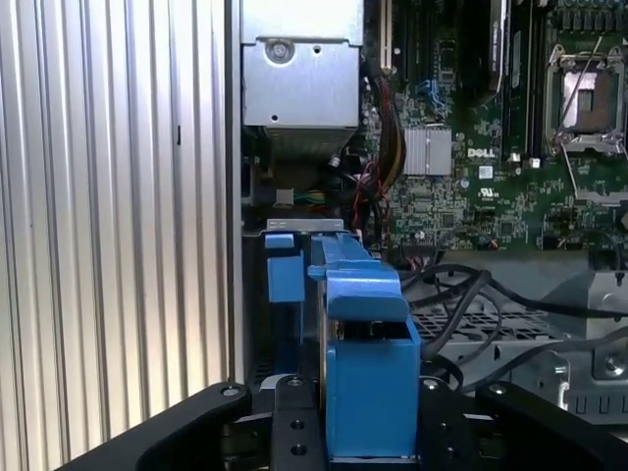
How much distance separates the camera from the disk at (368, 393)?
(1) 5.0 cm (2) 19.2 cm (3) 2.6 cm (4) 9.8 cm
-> (4)
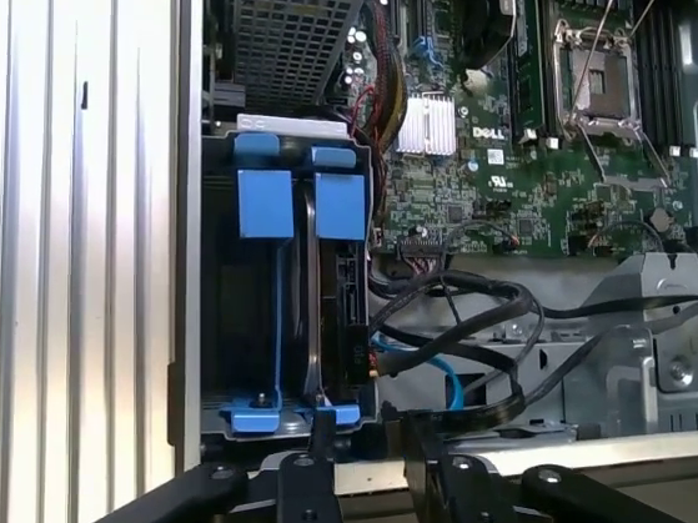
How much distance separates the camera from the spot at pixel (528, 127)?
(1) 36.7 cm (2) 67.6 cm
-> (1)
